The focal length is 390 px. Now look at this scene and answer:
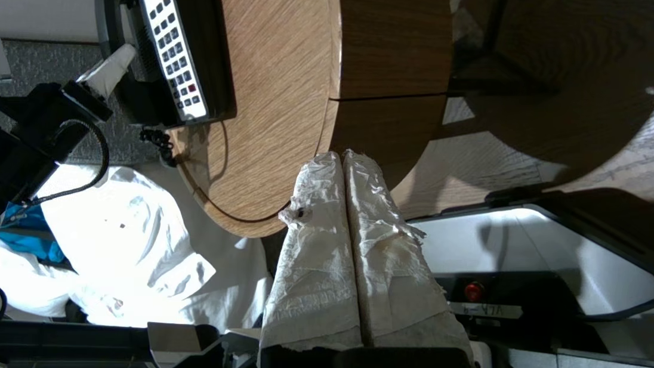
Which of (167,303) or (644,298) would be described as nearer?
(644,298)

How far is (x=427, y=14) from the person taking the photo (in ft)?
1.182

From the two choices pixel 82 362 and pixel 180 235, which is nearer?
pixel 82 362

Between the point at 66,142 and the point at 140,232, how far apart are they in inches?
16.73

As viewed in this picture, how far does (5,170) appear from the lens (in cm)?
36.4

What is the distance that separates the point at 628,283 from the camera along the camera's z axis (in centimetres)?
49.7

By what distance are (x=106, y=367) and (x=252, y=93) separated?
15.98 inches

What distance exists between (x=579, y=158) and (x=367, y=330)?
0.879 metres

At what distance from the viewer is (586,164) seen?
785 mm

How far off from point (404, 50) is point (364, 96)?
6.4 centimetres

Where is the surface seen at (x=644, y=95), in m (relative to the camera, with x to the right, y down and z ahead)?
(0.561, -0.156, 0.703)

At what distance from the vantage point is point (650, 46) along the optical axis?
0.690 metres

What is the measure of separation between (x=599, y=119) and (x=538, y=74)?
151 mm

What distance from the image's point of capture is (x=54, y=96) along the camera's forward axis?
14.93 inches

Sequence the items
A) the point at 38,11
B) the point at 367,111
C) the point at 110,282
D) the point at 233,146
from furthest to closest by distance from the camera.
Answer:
the point at 110,282 > the point at 38,11 > the point at 233,146 > the point at 367,111

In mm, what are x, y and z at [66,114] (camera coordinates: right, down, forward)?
(-273, -73, 384)

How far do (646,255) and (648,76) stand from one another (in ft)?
1.201

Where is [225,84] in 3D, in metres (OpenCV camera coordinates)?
(-0.109, -0.105, 0.402)

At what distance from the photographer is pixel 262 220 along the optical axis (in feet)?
1.395

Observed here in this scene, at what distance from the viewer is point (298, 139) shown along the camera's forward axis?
13.57 inches

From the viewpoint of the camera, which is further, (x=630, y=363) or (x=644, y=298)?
(x=644, y=298)

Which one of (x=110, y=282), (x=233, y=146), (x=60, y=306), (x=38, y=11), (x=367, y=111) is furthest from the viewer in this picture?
(x=60, y=306)

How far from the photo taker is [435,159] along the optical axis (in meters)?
1.053
